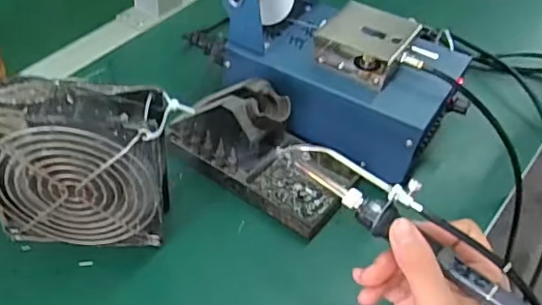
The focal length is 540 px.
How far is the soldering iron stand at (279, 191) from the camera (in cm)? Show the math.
Edge pixels: (196, 102), (337, 210)
Actual size ≈ 14.3 cm
Size in the image = sqrt((337 - 196)^2 + (210 - 102)^2) = 178 px
Distance from the camera = focal length * actual size / size in the image = 540 * 14.3 / 178 = 43.4 cm
